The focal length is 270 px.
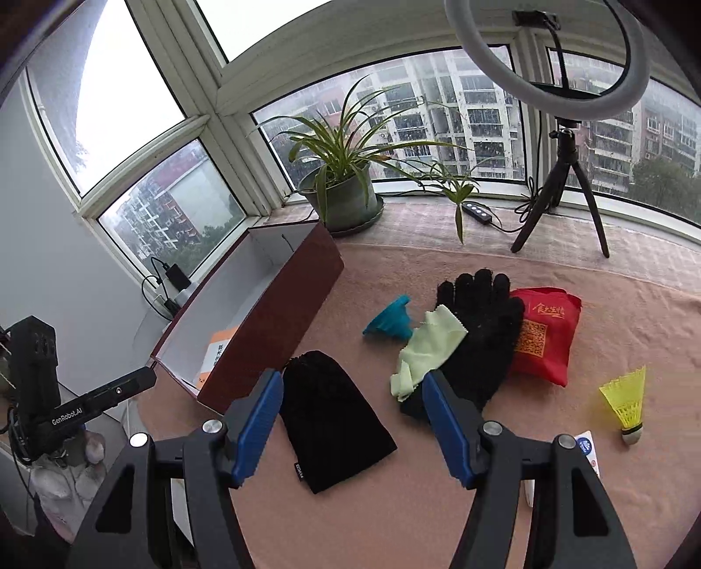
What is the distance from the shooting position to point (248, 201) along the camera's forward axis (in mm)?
732

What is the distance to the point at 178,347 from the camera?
398mm

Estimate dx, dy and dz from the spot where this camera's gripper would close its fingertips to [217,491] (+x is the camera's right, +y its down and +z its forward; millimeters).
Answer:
(-34, 10, -80)

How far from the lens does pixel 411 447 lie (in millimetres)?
251

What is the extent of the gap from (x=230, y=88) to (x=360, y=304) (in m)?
0.609

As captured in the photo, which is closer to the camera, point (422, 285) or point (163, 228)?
point (422, 285)

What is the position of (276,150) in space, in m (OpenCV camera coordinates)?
(-0.214, -0.438, 0.665)

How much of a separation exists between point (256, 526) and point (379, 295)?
37.0 cm

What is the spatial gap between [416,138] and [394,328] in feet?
1.360

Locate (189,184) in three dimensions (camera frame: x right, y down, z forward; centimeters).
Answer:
(-44.4, -32.7, 58.9)

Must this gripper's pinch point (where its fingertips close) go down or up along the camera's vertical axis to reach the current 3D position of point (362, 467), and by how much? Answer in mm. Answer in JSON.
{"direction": "down", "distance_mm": 132}

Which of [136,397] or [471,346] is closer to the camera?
[471,346]

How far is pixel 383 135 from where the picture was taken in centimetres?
50.6

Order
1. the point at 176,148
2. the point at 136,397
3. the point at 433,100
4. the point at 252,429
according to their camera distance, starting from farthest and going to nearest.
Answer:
the point at 176,148 → the point at 136,397 → the point at 433,100 → the point at 252,429

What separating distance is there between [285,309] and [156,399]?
37.5 cm

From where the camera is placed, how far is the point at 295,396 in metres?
0.313

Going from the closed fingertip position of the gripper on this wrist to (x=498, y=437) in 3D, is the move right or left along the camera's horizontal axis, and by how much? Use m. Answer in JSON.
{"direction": "right", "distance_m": 0.044}

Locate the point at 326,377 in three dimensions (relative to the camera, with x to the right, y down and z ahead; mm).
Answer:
(-30, 88, 315)

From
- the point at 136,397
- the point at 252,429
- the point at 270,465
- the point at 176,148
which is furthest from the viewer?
the point at 176,148

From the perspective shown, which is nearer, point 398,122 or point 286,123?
point 398,122

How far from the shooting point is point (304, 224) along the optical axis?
42.5cm

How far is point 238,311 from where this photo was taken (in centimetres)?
50.6

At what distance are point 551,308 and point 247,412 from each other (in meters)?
0.299

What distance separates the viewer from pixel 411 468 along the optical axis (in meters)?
0.236

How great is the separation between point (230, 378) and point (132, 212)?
53.5 centimetres

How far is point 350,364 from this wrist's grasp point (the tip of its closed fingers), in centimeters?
22.0

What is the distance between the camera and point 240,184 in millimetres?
688
